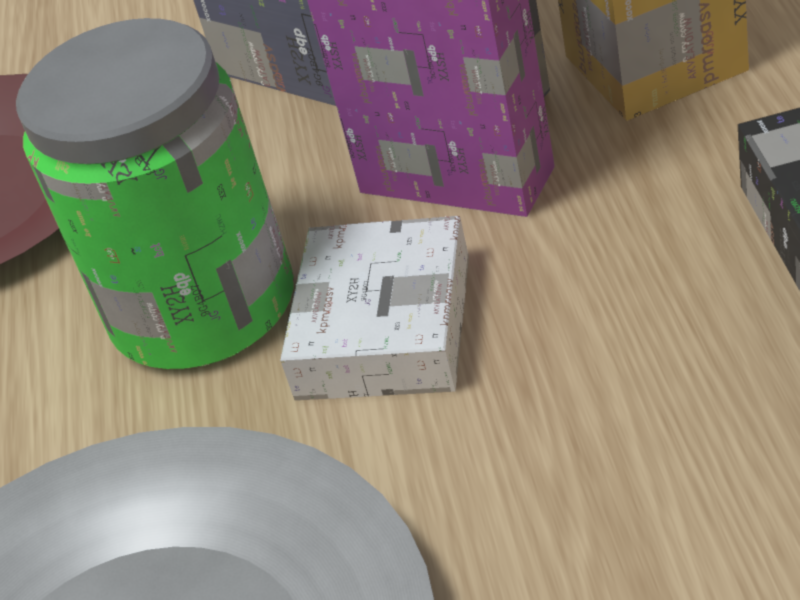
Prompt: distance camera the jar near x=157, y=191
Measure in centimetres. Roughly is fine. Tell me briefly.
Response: Maybe 61 centimeters.

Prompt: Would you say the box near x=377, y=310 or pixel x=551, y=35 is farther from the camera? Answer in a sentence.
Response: The more distant is pixel x=551, y=35.

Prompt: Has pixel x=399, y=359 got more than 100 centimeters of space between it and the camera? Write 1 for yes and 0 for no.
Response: 0

